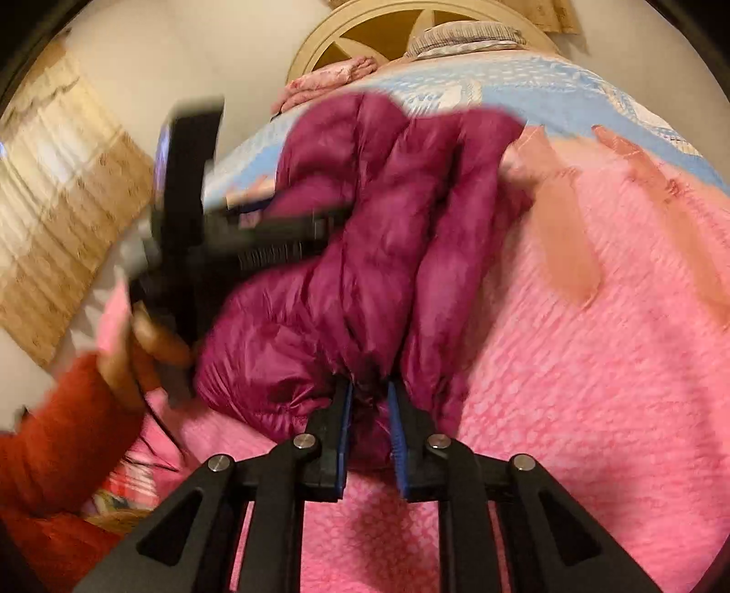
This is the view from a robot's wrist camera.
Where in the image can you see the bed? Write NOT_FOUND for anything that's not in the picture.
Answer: (593, 342)
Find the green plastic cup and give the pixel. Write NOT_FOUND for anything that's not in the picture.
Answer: NOT_FOUND
